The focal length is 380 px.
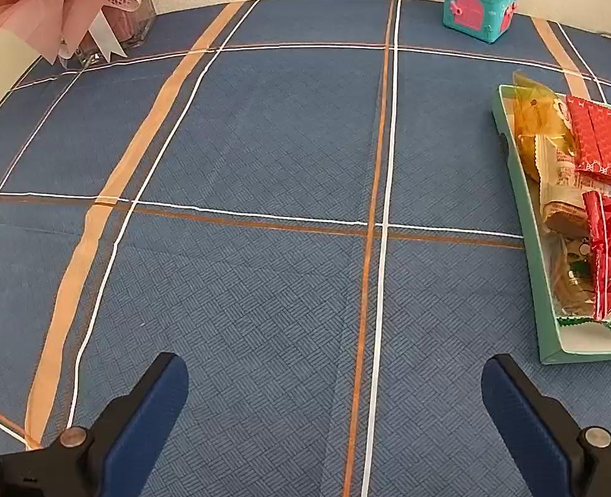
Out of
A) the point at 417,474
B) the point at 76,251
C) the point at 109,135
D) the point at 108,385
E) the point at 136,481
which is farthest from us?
the point at 109,135

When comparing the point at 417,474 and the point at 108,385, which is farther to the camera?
the point at 108,385

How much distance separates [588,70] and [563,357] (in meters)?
0.36

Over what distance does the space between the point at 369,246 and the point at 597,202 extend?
0.15 metres

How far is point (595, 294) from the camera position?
0.16 metres

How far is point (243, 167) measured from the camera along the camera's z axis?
299 mm

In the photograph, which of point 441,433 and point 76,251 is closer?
point 441,433

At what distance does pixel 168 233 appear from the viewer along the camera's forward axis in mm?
276

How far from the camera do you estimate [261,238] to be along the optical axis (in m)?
0.26

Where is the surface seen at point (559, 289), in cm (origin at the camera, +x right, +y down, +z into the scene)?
(15.7, 2.5, 19.9)

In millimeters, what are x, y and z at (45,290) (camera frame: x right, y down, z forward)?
(-218, 34, 265)

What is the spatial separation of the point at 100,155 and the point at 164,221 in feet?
0.43

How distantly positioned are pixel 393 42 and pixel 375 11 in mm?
88

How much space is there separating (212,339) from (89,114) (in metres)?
0.33

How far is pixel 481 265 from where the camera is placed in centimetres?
23.2

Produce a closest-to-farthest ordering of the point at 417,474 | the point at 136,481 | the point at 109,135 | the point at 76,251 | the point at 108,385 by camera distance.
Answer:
the point at 136,481, the point at 417,474, the point at 108,385, the point at 76,251, the point at 109,135

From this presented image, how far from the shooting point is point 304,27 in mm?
407

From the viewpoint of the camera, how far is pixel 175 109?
0.35m

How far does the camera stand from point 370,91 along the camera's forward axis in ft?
1.08

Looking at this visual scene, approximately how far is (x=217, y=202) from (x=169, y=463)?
18.7 centimetres

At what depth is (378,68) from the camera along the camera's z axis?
345mm

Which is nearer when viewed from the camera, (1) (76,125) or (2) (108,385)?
(2) (108,385)

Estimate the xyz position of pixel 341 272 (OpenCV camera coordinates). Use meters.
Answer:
(0.023, 0.015, 0.243)
